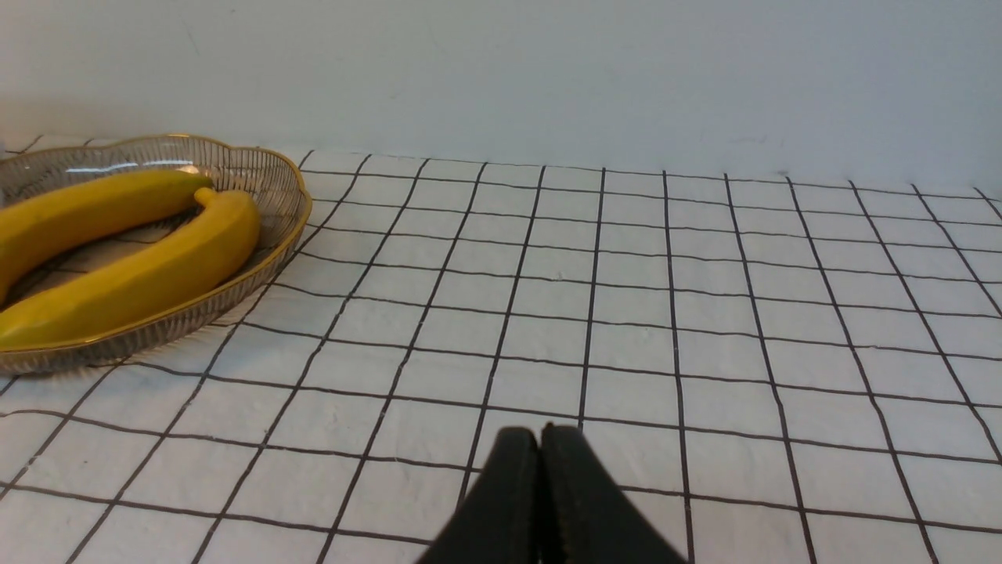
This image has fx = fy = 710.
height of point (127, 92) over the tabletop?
Its height is 3.8 cm.

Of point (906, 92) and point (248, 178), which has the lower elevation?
It's point (248, 178).

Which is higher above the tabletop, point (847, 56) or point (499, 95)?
It's point (847, 56).

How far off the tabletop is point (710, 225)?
Its height is 0.0 cm.

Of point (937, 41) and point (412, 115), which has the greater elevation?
It's point (937, 41).

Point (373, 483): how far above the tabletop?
It's 0.0 cm up.

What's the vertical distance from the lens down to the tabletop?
The camera is at 24.5 cm.

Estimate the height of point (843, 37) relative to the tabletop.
Its height is 11.2 cm.

